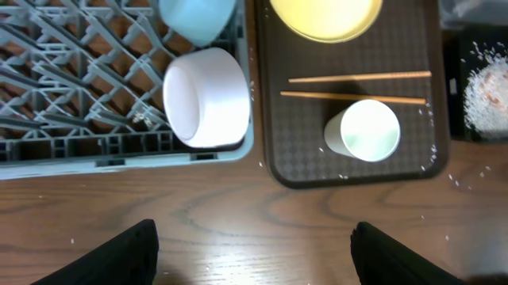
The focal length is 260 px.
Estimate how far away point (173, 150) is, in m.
0.35
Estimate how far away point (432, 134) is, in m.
0.42
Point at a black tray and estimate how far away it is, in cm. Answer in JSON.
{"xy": [398, 47], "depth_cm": 41.7}
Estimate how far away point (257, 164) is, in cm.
38.2
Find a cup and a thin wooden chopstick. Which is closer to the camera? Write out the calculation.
Cup: at (362, 131), depth ≈ 31.4 cm
Thin wooden chopstick: at (336, 96), depth ≈ 39.8 cm
Comparison: 31.4 < 39.8
Closer to the camera: cup
